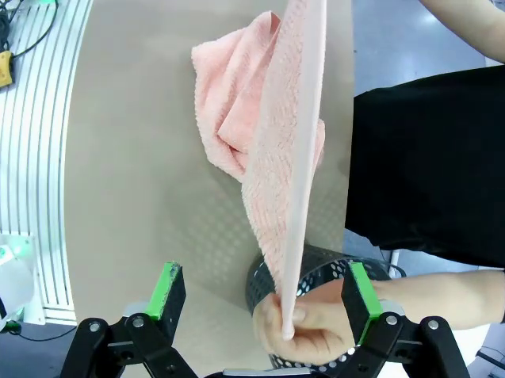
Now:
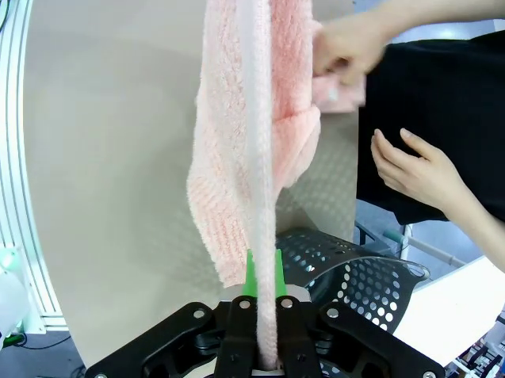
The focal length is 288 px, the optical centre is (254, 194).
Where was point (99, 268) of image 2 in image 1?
[117, 260]
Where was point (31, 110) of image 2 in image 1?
[77, 111]
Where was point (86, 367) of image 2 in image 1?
hidden
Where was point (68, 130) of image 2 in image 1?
[109, 134]
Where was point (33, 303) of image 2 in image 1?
[38, 293]
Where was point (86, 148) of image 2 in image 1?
[123, 152]
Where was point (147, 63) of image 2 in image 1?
[184, 90]
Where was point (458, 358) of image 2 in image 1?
out of view
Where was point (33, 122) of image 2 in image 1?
[78, 122]
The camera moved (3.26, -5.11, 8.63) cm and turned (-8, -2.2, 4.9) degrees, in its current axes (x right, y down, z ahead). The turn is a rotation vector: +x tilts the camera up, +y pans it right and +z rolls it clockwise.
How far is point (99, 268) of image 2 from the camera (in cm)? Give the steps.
In image 1: (117, 260)
Lens distortion: too large to triangulate
Depth by eye: about 43.1 cm
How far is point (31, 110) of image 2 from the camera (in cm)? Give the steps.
In image 1: (77, 111)
Lens distortion: too large to triangulate
Depth by eye: about 34.3 cm
